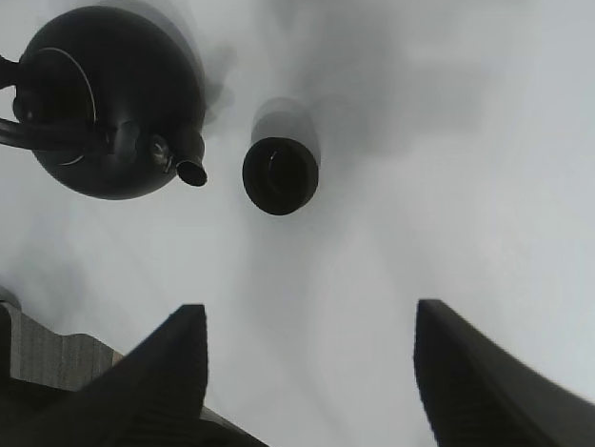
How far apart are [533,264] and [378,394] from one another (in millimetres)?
140

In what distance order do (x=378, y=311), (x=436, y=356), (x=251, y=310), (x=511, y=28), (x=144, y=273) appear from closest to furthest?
(x=436, y=356) → (x=511, y=28) → (x=378, y=311) → (x=251, y=310) → (x=144, y=273)

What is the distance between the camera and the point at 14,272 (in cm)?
50.7

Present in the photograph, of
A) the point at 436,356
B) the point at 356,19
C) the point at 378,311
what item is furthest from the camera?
the point at 378,311

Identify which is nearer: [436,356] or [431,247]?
[436,356]

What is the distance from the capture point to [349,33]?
0.29m

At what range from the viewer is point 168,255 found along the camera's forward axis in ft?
1.33

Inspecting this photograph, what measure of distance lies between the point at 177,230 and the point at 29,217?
0.19 metres

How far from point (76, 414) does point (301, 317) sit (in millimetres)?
289

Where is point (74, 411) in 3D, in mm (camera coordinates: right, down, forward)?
(-34, 28, 74)

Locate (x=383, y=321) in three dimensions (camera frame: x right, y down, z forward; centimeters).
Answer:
(5.8, 6.7, 32.7)

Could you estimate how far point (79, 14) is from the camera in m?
0.29

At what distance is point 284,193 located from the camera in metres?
0.32

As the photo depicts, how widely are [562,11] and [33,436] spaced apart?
0.927ft

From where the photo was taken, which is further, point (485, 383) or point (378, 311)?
point (378, 311)

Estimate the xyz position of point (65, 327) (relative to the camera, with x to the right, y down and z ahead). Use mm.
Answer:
(-234, 104, 488)

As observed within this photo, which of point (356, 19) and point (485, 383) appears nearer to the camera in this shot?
point (485, 383)

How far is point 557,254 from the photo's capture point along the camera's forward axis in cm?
27.0

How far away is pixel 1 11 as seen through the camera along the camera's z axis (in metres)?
0.43

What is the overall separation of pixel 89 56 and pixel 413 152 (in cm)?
20.1

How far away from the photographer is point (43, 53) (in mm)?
277

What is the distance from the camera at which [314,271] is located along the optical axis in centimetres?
34.3

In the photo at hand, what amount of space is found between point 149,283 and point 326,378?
0.17 metres
